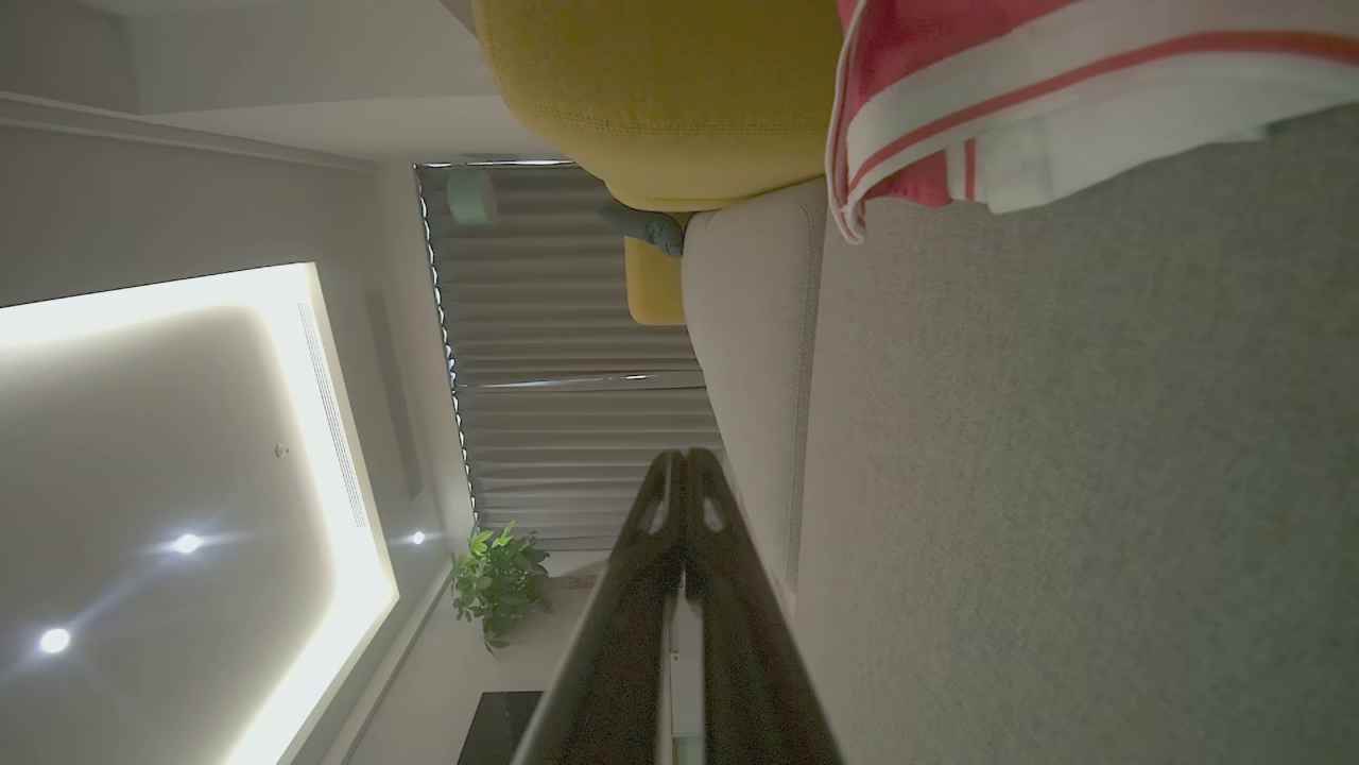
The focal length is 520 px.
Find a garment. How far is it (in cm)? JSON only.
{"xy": [1012, 97], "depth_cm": 13.4}
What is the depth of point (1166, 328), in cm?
12.1
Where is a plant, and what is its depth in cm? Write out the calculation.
Pixel: (502, 575)
Edges: (498, 536), (505, 645)
Size in the image = √((505 − 498)² + (645 − 536)²) = 109 px
Physical size ≈ 73.1 cm
Depth = focal length × physical size / size in the image = 520 × 73.1 / 109 = 348.7 cm
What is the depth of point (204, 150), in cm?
210.2
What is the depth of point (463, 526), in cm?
430.3
